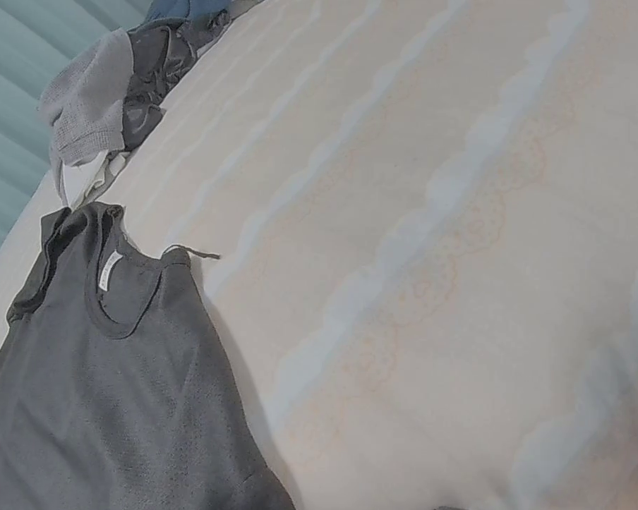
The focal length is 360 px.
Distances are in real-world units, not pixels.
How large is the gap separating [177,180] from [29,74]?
59.34 inches

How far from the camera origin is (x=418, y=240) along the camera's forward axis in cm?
12.9

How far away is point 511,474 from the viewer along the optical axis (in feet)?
0.266

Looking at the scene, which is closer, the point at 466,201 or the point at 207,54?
the point at 466,201

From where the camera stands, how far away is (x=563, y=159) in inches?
4.60

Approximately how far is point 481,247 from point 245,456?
10.3 centimetres

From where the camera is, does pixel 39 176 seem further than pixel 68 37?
Yes

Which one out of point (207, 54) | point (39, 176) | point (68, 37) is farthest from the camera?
point (39, 176)

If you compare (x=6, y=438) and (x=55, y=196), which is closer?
(x=6, y=438)

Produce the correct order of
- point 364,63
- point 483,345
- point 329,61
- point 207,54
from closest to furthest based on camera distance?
point 483,345 → point 364,63 → point 329,61 → point 207,54

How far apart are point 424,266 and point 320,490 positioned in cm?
7.9

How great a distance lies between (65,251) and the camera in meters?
0.352

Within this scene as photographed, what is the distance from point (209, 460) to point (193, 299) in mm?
81

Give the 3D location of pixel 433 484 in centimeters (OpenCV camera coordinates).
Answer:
(3.3, 6.0, 8.6)

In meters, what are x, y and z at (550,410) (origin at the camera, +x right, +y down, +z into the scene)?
(0.063, 0.037, 0.084)

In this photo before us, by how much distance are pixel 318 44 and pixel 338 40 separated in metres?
0.022

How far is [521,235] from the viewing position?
11.1 centimetres

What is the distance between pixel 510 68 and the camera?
0.505 ft

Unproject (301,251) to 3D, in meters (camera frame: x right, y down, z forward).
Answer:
(-0.007, -0.002, 0.157)

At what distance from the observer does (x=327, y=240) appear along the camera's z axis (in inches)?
5.99

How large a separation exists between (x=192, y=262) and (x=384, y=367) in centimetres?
13.2

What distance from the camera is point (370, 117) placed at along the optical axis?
18.6 centimetres

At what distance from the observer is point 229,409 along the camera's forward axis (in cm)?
12.3
